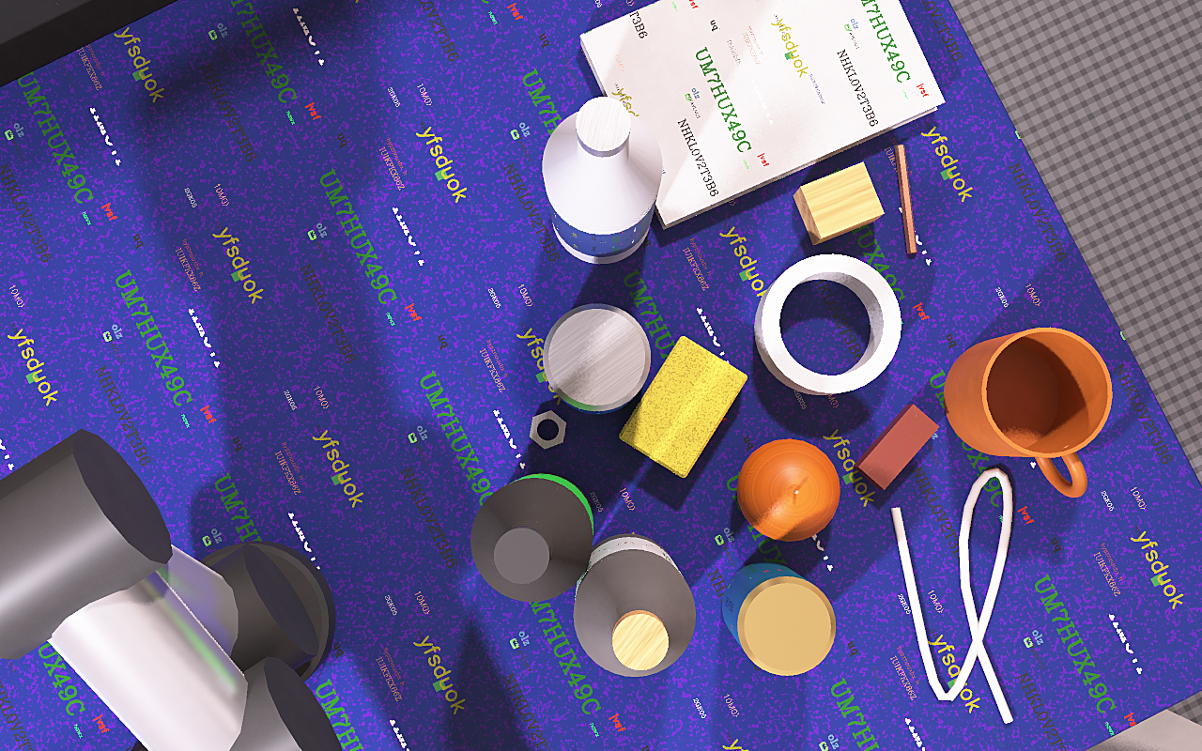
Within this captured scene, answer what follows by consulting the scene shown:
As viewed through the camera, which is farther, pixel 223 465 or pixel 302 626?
pixel 223 465

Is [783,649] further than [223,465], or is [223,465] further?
[223,465]

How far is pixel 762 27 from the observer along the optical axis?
1.034m

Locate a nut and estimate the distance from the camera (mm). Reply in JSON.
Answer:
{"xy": [536, 423], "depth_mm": 1030}

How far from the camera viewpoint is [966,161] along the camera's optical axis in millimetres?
1055

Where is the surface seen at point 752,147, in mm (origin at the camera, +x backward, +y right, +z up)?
(-1030, 114, 171)

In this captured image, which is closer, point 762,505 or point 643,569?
point 643,569

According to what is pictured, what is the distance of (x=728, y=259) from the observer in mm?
1050

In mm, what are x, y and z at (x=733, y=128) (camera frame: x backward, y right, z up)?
(-1031, 100, 185)

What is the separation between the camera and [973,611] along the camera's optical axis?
103.2 centimetres

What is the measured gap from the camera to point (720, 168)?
3.377 feet

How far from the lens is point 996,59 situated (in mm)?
1774

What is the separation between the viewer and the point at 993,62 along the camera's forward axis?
177.4 cm

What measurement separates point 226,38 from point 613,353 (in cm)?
40.3

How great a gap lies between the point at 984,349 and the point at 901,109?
0.194m

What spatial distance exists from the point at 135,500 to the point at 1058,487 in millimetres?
636

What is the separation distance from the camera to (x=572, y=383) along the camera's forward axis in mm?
935

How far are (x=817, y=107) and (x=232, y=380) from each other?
48.8 centimetres
